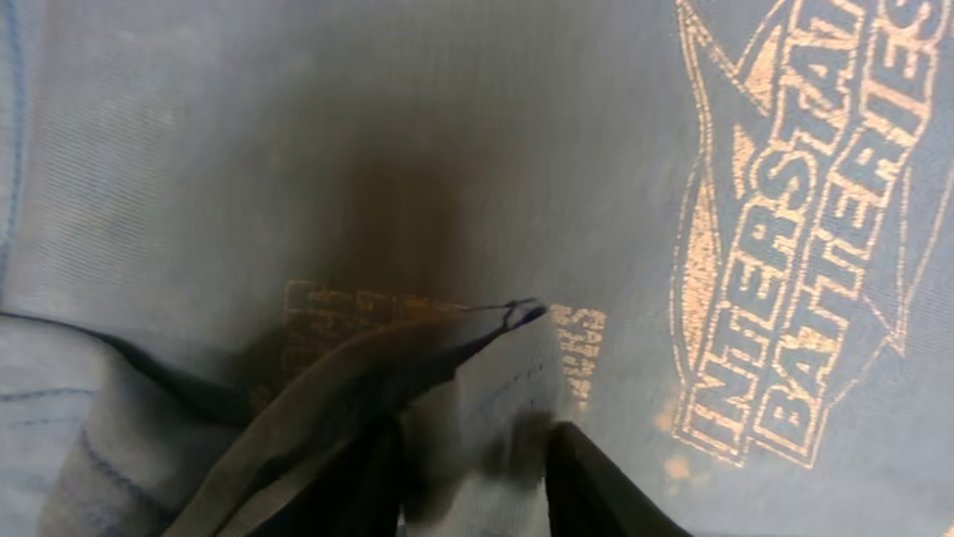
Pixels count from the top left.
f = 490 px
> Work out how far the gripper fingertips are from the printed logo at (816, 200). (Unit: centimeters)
about 8.4 cm
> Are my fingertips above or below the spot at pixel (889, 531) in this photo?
above
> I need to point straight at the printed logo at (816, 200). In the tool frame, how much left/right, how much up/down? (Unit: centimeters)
right: 6.9 cm and up: 4.2 cm
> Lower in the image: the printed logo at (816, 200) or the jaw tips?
the jaw tips
